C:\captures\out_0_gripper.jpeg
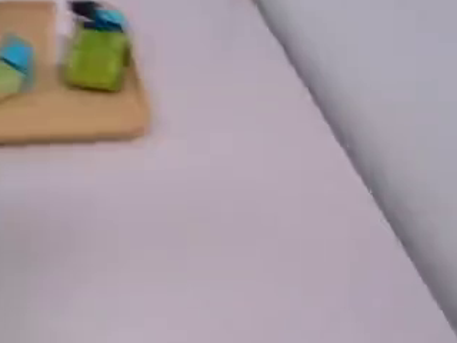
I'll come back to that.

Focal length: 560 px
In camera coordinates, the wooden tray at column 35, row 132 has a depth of 520 mm.
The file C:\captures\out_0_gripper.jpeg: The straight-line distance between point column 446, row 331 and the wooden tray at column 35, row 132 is 392 mm.
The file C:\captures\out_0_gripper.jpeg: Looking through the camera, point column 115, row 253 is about 440 mm away.
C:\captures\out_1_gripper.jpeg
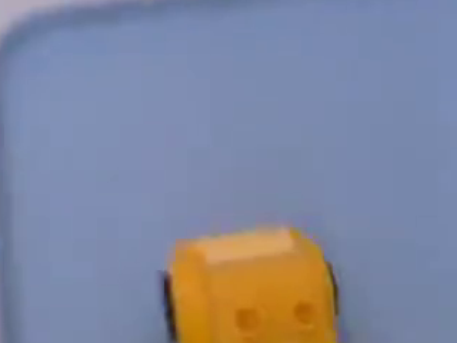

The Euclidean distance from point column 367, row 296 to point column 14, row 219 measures 138 mm.
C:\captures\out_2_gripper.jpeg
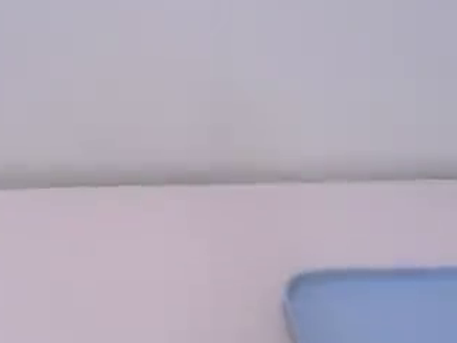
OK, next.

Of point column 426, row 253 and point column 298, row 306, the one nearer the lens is point column 298, row 306.
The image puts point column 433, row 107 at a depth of 609 mm.
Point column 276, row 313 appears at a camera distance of 418 mm.
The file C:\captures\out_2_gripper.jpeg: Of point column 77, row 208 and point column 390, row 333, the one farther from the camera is point column 77, row 208.
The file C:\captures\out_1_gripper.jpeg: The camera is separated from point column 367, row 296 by 212 mm.
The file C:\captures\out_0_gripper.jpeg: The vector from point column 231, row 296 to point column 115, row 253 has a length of 99 mm.
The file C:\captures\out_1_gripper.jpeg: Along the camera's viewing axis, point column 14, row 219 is 213 mm out.
